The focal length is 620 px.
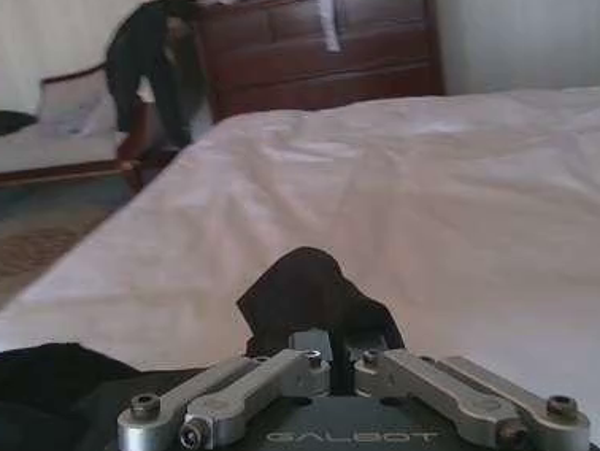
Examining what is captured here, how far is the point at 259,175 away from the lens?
3.735 ft

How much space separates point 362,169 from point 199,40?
2.209 m

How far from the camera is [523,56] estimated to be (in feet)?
10.473

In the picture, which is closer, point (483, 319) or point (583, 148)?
point (483, 319)

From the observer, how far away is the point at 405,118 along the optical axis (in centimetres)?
132.3

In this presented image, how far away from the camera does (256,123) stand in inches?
58.56

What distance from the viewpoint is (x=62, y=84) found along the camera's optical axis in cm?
365.6

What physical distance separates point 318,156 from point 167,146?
6.753ft

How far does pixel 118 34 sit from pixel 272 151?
183.4 centimetres

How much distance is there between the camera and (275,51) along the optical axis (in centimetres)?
294.5

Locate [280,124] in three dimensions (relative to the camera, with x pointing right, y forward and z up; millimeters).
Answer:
(-47, 1460, 238)

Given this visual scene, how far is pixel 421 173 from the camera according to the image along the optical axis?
98.9 cm

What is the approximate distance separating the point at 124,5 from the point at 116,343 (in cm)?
324.7

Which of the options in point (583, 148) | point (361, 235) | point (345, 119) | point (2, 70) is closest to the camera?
point (361, 235)

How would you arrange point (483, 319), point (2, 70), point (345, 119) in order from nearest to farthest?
point (483, 319) < point (345, 119) < point (2, 70)

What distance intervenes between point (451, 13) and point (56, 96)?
91.19 inches

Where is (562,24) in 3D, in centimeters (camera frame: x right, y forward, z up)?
(133.2, 309.5, 102.0)

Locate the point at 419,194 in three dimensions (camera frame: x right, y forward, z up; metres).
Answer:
(0.175, 0.908, 0.046)

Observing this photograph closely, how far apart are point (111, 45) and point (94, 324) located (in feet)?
7.977

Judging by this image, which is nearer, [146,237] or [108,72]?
[146,237]

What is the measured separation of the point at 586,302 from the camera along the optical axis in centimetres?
57.1

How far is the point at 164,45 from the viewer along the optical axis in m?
2.697

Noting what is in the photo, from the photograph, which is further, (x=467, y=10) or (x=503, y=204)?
(x=467, y=10)
